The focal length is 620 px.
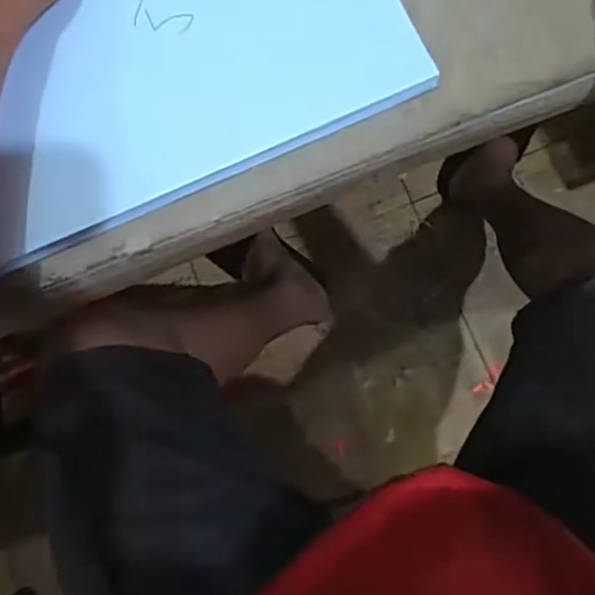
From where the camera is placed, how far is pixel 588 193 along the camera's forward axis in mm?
1035

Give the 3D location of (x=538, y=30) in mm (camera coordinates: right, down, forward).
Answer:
(150, -166, 346)

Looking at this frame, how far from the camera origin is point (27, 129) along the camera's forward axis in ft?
1.169

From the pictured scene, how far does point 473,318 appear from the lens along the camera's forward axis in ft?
3.401

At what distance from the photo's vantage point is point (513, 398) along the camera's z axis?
61.6 cm

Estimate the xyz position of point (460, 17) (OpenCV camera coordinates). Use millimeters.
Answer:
(102, -176, 350)

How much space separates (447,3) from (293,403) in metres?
0.780

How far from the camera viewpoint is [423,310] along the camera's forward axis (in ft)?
3.385

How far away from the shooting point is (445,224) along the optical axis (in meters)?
1.013

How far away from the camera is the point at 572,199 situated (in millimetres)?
1026

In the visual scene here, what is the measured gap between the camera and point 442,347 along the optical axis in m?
1.041

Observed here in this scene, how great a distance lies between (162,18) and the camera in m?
0.356

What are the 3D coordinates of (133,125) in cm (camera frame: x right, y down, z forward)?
(-9.6, -10.6, 36.3)

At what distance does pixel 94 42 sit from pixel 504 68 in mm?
249

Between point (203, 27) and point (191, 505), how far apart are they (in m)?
0.377
